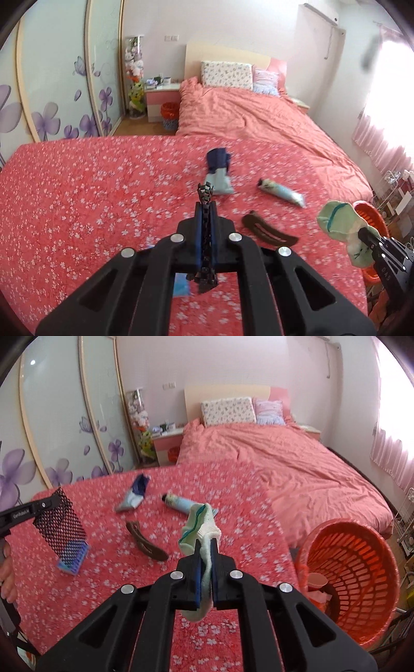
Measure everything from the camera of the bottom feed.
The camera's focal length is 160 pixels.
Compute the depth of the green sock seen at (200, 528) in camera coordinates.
~132 mm
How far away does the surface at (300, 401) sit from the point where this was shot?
~1795 mm
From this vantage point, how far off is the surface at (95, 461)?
~1306 mm
